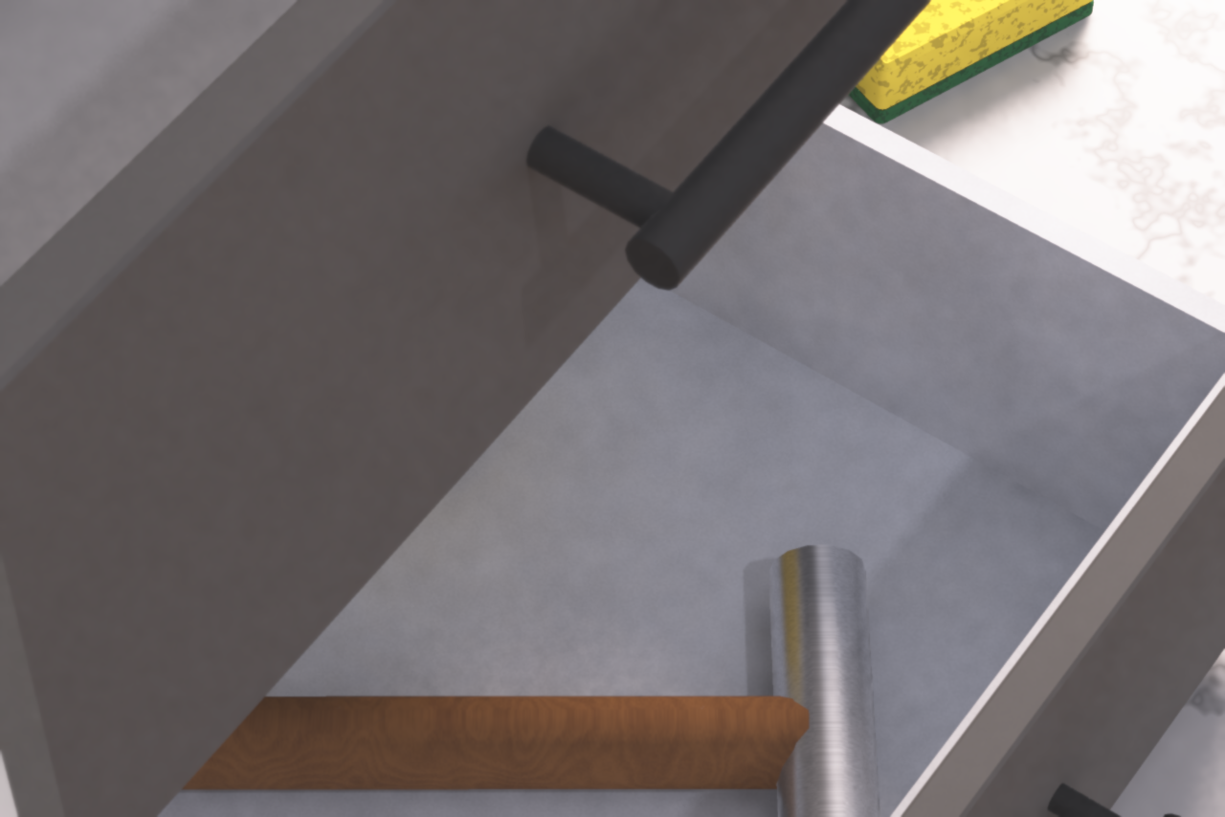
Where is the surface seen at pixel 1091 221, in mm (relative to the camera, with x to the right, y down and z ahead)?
(149, -58, 1079)

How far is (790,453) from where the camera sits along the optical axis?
1005 mm

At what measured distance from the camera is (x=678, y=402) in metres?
1.016

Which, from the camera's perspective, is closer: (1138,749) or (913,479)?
(1138,749)

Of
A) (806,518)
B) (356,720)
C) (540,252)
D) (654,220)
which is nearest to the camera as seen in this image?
(654,220)

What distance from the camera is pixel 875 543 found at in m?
0.986

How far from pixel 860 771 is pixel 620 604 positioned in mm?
96

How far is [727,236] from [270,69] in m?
0.503

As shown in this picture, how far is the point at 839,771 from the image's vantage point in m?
0.911

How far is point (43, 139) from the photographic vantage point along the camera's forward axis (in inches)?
26.54

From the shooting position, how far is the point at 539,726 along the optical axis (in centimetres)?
92.0

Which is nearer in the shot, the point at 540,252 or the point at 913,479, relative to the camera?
the point at 540,252

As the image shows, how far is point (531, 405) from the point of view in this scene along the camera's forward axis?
1.015 m

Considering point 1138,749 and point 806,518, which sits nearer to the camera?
point 1138,749

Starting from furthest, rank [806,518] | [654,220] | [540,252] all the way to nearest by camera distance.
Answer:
1. [806,518]
2. [540,252]
3. [654,220]

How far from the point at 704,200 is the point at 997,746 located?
256 millimetres

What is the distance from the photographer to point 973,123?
1.102 meters

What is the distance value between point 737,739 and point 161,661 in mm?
380

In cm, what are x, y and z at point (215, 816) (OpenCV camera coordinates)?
(-10.6, 10.9, 93.3)

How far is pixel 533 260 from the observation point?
60.8 centimetres

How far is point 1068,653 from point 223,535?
305 mm

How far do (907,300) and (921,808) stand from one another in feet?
0.734

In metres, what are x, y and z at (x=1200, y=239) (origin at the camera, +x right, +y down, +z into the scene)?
(0.182, -0.052, 1.075)
